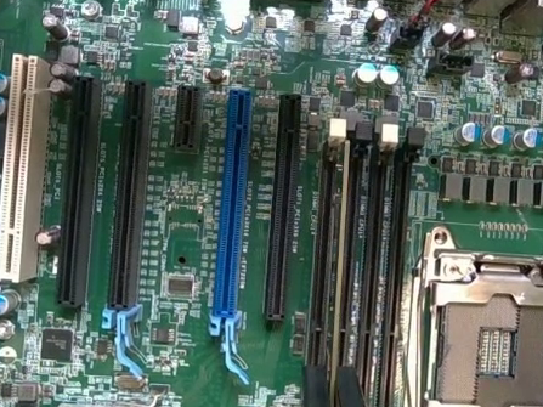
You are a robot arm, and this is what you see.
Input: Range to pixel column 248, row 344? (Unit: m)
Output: 0.200 metres
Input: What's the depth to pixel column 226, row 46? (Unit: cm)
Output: 20.1 centimetres
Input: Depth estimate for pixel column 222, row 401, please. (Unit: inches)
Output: 7.9 inches
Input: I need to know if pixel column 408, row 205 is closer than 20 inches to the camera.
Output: yes
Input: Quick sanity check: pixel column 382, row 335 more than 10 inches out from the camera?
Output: no
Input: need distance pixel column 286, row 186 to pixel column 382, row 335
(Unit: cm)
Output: 7.5 centimetres
